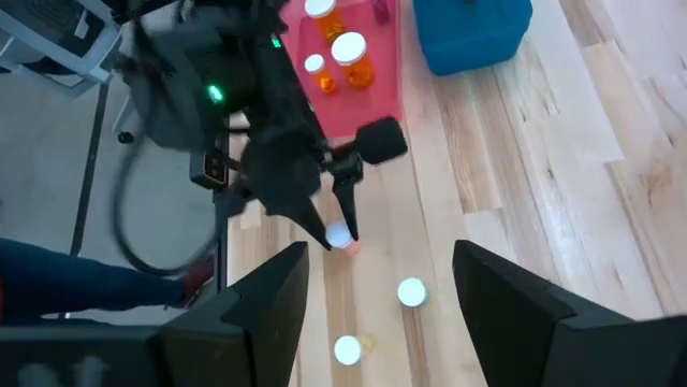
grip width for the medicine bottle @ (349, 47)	3.7 centimetres.
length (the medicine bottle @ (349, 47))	7.7 centimetres.
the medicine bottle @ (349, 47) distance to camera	44.7 centimetres.
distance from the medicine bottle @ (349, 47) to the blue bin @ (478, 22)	18.9 centimetres.
